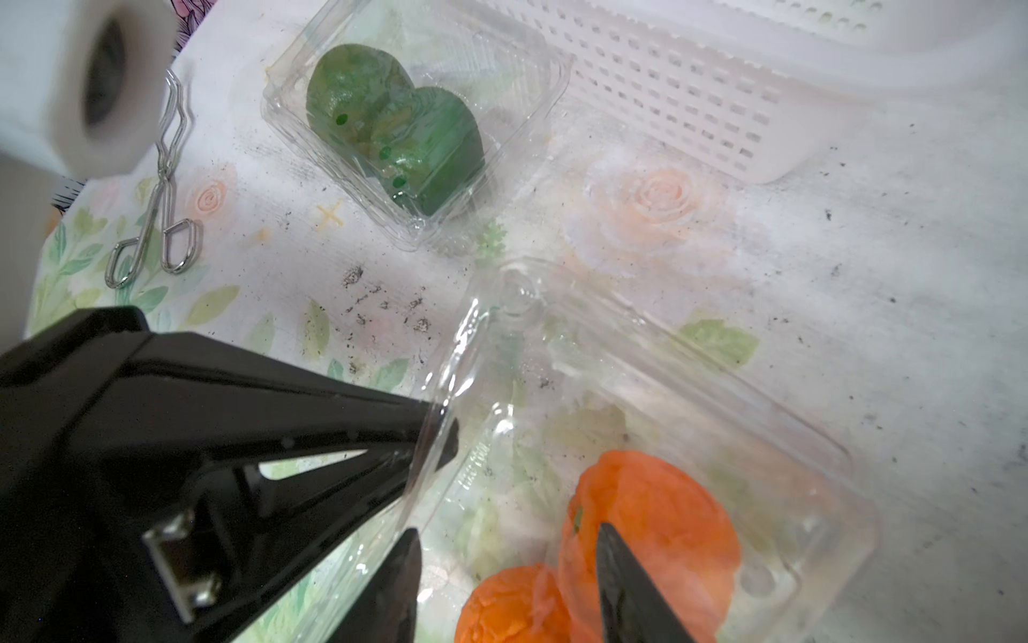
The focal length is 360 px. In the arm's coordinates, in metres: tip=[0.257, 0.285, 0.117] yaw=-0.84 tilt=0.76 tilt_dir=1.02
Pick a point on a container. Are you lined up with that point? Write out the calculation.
Container: pixel (744, 79)
Where the gripper would land if it went straight down: (558, 488)
Gap right in the image ≈ 0.088 m
Gap up in the image ≈ 0.157 m
Image right, in the arm's axes = (cos(yaw), sin(yaw)) = (cos(-0.84), sin(-0.84)) = (0.667, -0.745)
Image up, in the arm's axes = (-sin(yaw), cos(yaw)) = (0.745, 0.667)
Move = gap right × image right + gap up × image up = 0.088 × (0.667, -0.745) + 0.157 × (0.745, 0.667) = (0.176, 0.039) m
Target = tip + move = (0.257, 0.285) + (0.176, 0.039) = (0.433, 0.324) m
Length of the move = √(0.176² + 0.039²) = 0.180 m
Lined up (within 0.02 m)? 0.180 ≥ 0.02, so no
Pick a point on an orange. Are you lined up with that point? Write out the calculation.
Orange: pixel (515, 610)
Where the gripper would land if it went straight down: (558, 488)
Gap right in the image ≈ -0.011 m
Gap up in the image ≈ -0.036 m
Image right, in the arm's axes = (cos(yaw), sin(yaw)) = (cos(-0.84), sin(-0.84)) = (0.667, -0.745)
Image up, in the arm's axes = (-sin(yaw), cos(yaw)) = (0.745, 0.667)
Move = gap right × image right + gap up × image up = -0.011 × (0.667, -0.745) + (-0.036) × (0.745, 0.667) = (-0.034, -0.016) m
Target = tip + move = (0.257, 0.285) + (-0.034, -0.016) = (0.223, 0.269) m
Length of the move = √((-0.034)² + (-0.016)²) = 0.038 m
Lined up (within 0.02 m)? 0.038 ≥ 0.02, so no
